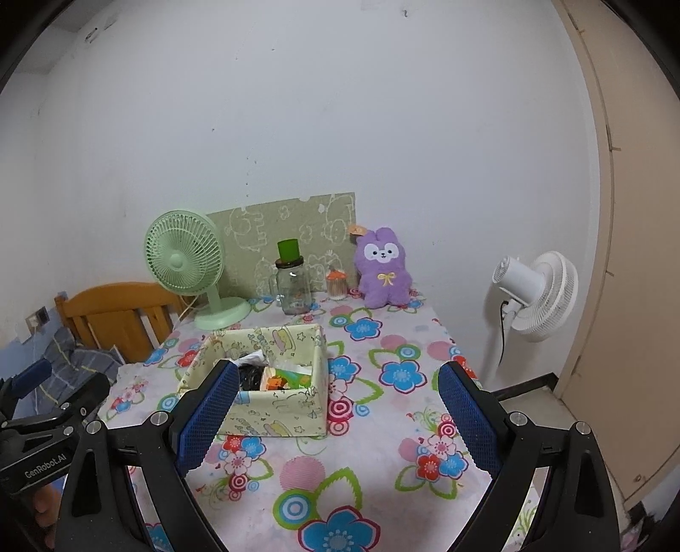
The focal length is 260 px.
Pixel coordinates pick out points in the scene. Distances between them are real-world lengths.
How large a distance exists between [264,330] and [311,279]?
384mm

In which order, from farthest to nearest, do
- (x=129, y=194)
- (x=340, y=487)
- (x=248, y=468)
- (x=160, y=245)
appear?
(x=129, y=194)
(x=160, y=245)
(x=248, y=468)
(x=340, y=487)

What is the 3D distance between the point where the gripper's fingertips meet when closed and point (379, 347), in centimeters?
39.3

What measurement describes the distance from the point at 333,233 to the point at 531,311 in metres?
0.636

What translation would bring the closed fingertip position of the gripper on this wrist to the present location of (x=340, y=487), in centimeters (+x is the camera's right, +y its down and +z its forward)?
(0.2, 19.6, 11.8)

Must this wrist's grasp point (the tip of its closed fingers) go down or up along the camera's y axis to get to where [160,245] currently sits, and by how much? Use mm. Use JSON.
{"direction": "up", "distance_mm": 143}

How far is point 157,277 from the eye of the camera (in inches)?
21.57

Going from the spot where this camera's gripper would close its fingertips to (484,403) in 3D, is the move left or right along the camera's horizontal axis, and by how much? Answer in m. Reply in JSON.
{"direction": "right", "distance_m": 0.051}

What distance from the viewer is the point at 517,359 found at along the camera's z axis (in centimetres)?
96.1

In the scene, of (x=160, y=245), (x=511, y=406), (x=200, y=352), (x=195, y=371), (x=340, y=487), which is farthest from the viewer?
(x=511, y=406)

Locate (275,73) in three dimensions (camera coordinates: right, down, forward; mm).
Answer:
(-180, -625, 540)

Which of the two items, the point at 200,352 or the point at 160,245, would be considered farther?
the point at 160,245

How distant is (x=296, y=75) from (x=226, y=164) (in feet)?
1.098

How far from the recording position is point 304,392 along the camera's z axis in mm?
284

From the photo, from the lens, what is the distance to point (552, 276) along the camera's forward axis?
56.7cm

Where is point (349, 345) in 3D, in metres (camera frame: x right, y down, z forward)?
(0.023, 0.109, 0.524)

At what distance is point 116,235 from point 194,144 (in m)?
0.462

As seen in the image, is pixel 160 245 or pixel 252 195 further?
pixel 252 195

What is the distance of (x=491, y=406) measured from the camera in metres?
0.074

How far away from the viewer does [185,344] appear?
0.574m

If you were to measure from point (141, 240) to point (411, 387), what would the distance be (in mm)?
926

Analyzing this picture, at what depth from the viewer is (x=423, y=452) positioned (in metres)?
0.277

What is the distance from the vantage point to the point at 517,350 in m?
0.941

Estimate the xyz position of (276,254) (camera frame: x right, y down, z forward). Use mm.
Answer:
(-183, -108, 759)

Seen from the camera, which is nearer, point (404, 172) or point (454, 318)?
point (404, 172)

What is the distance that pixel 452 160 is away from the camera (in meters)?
0.655

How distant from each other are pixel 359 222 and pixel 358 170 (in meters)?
0.152
